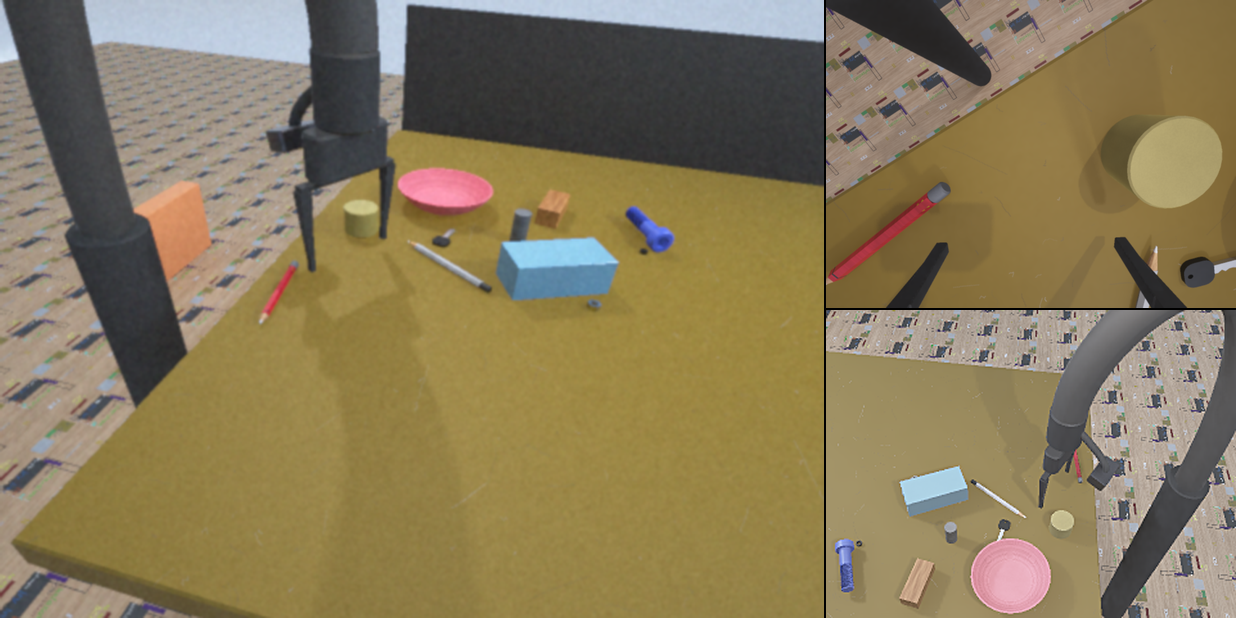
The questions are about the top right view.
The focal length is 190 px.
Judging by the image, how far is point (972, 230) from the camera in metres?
0.13

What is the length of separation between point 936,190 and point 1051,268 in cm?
9.7

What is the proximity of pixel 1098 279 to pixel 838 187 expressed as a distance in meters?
1.17

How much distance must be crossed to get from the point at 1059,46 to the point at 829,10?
874mm

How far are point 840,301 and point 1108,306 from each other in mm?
200

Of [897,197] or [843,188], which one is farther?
[843,188]

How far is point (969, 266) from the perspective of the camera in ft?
0.44

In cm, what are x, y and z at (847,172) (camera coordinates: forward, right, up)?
(84.4, -82.1, -8.5)

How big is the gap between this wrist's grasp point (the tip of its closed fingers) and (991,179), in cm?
4.8

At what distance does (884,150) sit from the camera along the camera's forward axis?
2.714 feet

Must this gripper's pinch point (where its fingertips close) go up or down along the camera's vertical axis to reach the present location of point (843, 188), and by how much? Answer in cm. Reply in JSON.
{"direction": "down", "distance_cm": 10.4}

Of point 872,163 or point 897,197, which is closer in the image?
point 897,197

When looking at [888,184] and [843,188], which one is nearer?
[888,184]

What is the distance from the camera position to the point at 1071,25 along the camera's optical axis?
74.0 centimetres

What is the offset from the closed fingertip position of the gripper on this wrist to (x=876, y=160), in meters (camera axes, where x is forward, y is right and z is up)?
(0.719, -0.684, 0.027)

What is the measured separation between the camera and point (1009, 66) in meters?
0.77

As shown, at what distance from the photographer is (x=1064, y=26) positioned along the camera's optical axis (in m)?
0.74

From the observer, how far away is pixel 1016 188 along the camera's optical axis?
0.404ft

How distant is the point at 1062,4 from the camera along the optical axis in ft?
2.37

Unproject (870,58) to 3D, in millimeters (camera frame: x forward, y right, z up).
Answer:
(745, -634, 374)

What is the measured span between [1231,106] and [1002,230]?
164 millimetres

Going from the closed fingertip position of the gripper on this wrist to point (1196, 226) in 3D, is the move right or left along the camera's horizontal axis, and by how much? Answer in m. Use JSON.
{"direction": "right", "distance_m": 0.116}

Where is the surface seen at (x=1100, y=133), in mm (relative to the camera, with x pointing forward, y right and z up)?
(117, 43, 13)

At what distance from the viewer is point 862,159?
2.732 ft

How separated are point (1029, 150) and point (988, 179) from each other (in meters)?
0.03
